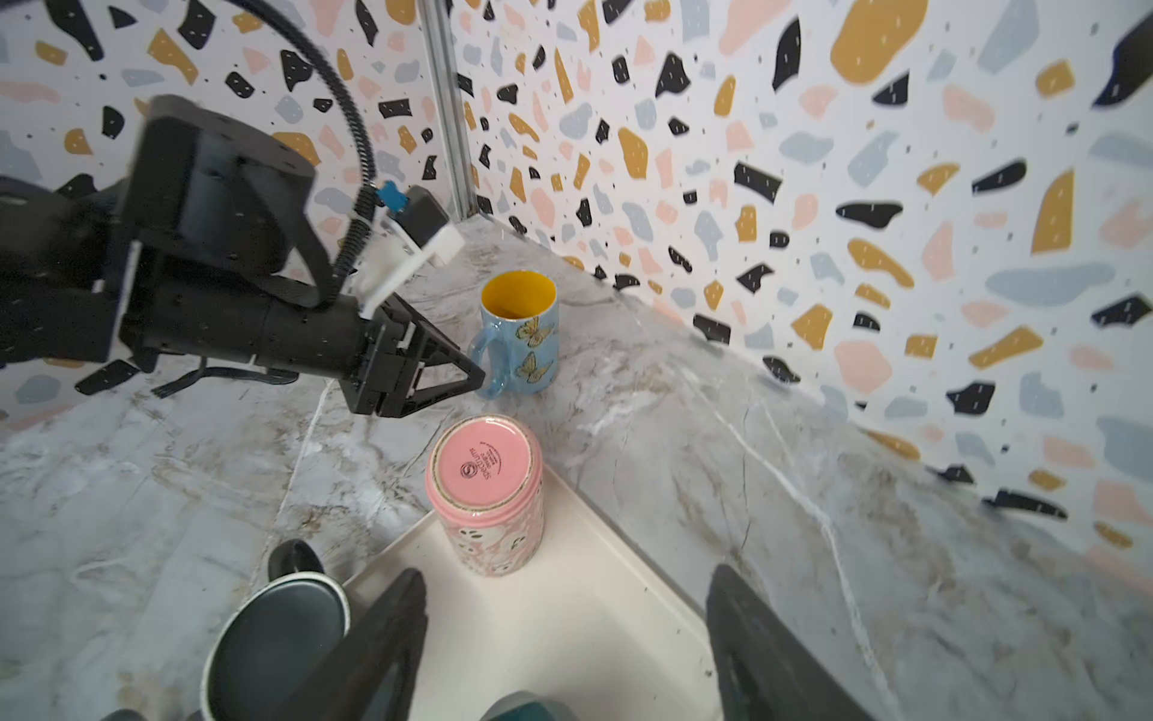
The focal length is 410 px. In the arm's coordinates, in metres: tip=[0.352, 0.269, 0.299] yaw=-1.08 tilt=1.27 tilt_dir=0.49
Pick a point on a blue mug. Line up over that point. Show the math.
Blue mug: at (521, 349)
Where the gripper would land: below the picture
Gap right in the picture ≈ -0.044 m
Gap up in the picture ≈ 0.285 m
Picture right, in the arm's axes = (cos(yaw), sin(yaw)) = (cos(-1.08), sin(-1.08)) = (0.471, -0.882)
Picture up, in the arm's axes = (-sin(yaw), cos(yaw)) = (0.882, 0.471)
Move = gap right × picture right + gap up × picture up = -0.044 × (0.471, -0.882) + 0.285 × (0.882, 0.471) = (0.231, 0.173) m
Goal = tip + move = (0.352, 0.269) + (0.231, 0.173) = (0.583, 0.442) m
Length of the move = √(0.231² + 0.173²) = 0.289 m
Lined up to begin with (within 0.02 m)? 0.289 ≥ 0.02, so no
